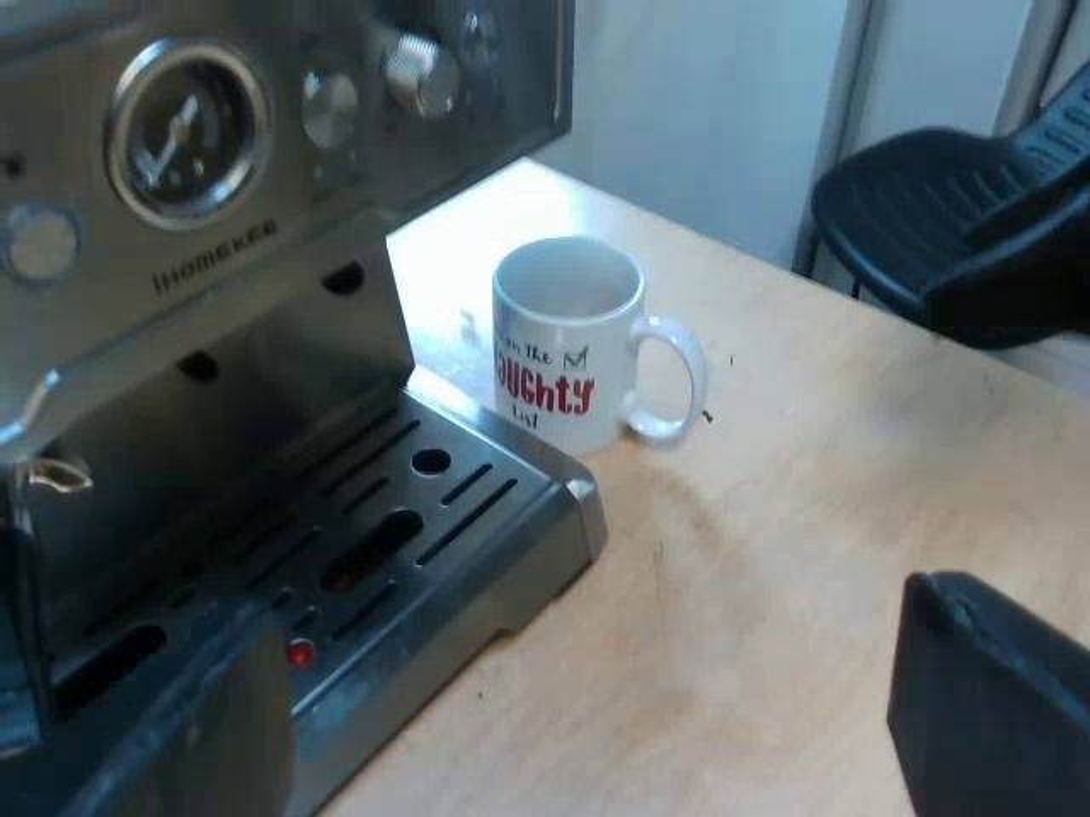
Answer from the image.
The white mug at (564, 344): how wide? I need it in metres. 0.108 m
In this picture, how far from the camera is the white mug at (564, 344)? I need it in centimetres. 51.7 cm
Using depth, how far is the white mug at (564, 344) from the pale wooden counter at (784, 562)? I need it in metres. 0.157 m
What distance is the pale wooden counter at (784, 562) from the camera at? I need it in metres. 0.525 m
